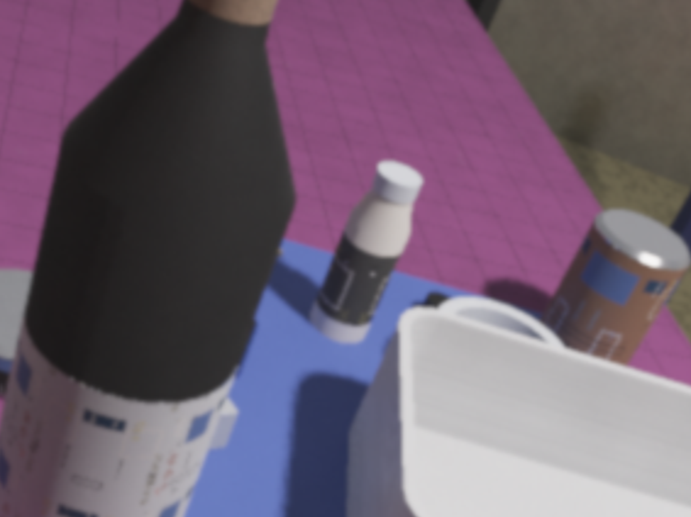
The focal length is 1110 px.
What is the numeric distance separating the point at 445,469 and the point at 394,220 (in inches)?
6.43

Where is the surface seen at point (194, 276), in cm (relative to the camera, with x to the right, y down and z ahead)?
(-5.2, 0.6, 38.1)

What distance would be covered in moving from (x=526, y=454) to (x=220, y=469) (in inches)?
8.38

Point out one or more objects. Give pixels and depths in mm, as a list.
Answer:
- can (616, 286): 801 mm
- bottle (135, 318): 387 mm

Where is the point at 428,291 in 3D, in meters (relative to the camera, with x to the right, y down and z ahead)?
(0.064, 0.026, 0.871)

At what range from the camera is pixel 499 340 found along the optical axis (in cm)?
67.7

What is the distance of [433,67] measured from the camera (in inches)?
51.91

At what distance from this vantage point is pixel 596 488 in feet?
2.372

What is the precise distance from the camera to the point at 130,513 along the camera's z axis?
44.0 cm

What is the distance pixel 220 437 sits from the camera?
63.0 cm

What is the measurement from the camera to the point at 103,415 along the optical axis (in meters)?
0.409

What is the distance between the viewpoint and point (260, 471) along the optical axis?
0.631 meters

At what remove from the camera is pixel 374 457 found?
1.977ft
